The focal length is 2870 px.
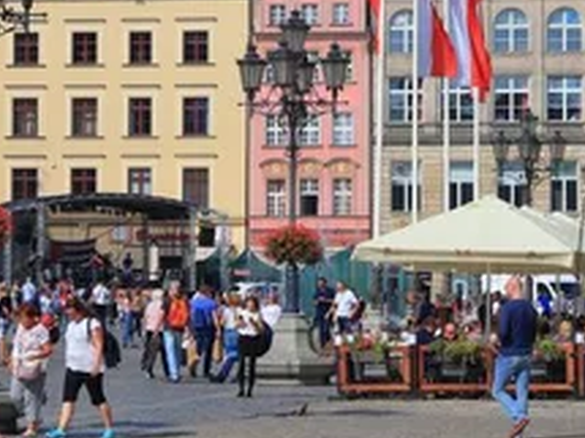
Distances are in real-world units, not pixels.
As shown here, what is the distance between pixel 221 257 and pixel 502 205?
127ft

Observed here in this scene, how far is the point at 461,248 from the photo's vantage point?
118 feet

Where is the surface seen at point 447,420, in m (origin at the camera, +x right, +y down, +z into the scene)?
(1.68, 2.18, 31.09)

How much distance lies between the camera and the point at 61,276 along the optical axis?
7900 cm

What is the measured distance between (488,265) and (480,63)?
13653 millimetres

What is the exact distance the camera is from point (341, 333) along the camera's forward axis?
160 ft

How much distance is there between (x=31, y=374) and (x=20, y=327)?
0.50m

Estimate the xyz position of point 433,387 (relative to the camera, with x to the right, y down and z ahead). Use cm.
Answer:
(180, 215, 3661)

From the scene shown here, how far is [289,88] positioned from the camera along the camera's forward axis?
40.3 metres

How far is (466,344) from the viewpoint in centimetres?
3642

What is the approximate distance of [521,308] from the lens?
2857 centimetres

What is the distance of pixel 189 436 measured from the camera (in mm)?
27624

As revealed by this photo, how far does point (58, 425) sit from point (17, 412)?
0.61 m

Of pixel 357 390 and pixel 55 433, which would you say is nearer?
pixel 55 433

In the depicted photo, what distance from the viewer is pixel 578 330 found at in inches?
1510

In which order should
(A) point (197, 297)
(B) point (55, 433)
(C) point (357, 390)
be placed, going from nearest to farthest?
(B) point (55, 433) < (C) point (357, 390) < (A) point (197, 297)

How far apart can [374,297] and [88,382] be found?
46836mm

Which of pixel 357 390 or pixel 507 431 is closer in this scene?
pixel 507 431

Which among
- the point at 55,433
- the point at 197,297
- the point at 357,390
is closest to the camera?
the point at 55,433

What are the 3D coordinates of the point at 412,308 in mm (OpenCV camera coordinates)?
(2219, 1664, 53278)

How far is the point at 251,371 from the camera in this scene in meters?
36.5

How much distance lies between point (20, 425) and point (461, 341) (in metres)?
10.6

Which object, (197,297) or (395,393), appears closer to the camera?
(395,393)
